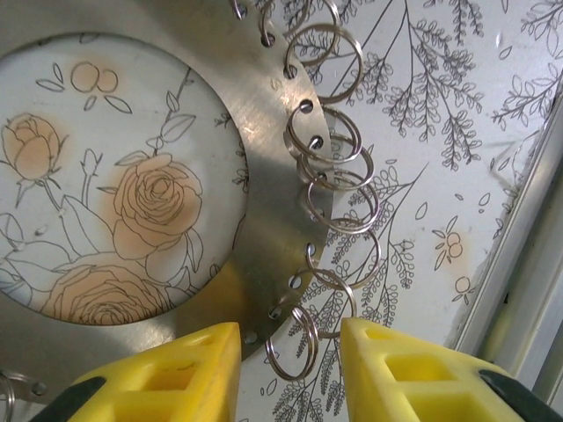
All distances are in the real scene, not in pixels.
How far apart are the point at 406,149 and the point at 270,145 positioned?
0.045 metres

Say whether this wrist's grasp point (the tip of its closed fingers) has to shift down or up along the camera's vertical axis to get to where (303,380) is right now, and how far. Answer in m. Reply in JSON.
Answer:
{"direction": "down", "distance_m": 0.023}

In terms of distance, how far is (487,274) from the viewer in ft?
0.395

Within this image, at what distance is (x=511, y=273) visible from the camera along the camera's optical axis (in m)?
0.124

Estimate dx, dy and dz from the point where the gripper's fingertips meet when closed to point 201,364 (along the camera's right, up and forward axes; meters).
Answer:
(-0.019, 0.003, -0.024)

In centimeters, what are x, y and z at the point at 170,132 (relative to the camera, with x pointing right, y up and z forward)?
(-3.5, 2.4, 10.5)

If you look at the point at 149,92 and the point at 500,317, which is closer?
the point at 149,92

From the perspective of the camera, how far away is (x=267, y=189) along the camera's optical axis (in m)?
0.109

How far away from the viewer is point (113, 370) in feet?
0.222

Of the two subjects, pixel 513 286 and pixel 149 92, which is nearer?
pixel 149 92

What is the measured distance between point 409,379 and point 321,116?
7.7 centimetres

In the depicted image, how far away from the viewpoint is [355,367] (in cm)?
7.6

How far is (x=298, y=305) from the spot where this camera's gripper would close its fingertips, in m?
0.011

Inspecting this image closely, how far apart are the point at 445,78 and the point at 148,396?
0.121 metres

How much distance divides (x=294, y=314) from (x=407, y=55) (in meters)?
0.092

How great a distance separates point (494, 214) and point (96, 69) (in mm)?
138

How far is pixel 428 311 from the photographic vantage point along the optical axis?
119mm

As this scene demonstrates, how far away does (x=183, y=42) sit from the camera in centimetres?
10.3

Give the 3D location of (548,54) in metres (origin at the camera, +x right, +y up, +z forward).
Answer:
(0.091, 0.054, 0.117)

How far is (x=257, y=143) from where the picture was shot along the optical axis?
107 millimetres

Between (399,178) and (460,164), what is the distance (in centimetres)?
2.2

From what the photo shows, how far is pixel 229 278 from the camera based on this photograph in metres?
0.109

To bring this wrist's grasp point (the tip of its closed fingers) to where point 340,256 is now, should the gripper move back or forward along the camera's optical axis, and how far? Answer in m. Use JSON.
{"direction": "forward", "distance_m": 0.020}

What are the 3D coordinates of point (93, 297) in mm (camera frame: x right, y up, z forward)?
(-59, -27, 106)
